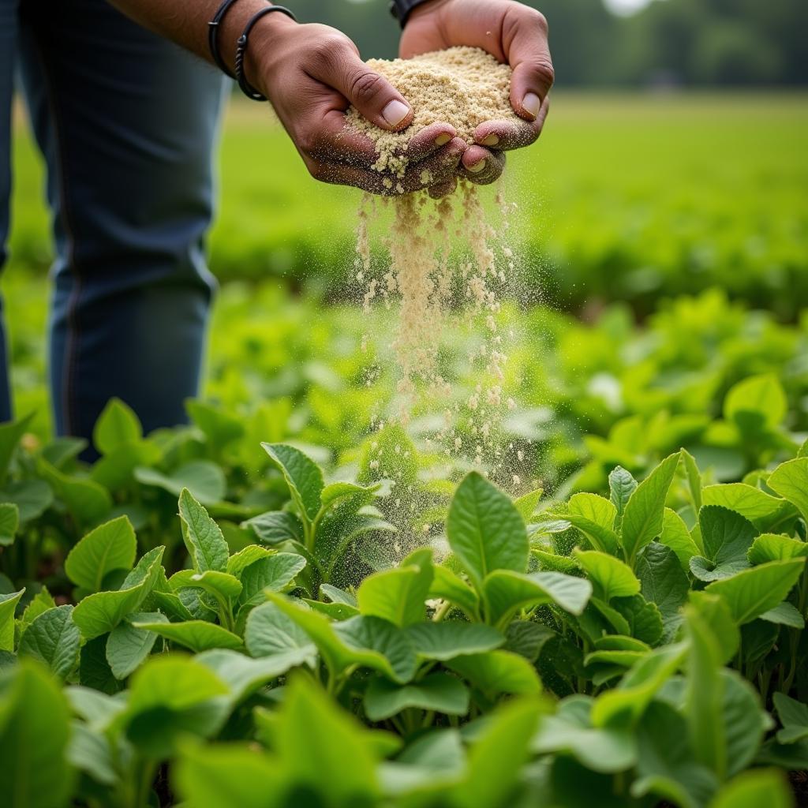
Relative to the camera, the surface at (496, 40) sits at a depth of 109.4 cm.
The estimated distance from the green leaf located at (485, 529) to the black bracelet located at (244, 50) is 42.8 cm.
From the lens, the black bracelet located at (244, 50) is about 104.0 cm away.
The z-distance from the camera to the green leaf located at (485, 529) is 81.3 cm.
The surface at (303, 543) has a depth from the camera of 94.9 cm.
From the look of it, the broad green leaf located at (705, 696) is 70.2 cm from the camera.
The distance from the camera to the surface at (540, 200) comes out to 107.5 cm.
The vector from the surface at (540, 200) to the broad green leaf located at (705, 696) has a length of 47.6 cm.
